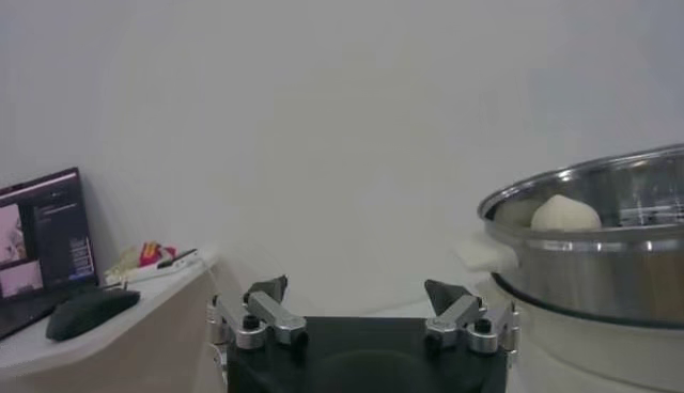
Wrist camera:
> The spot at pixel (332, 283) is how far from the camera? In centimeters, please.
70.1 centimeters
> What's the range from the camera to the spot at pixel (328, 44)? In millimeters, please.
649 millimeters
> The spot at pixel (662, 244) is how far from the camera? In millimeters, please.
225 millimeters
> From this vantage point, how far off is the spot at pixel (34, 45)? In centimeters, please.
71.3 centimeters
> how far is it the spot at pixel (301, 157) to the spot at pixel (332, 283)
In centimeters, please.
25.5 centimeters
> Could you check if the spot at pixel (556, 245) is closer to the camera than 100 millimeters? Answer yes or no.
No
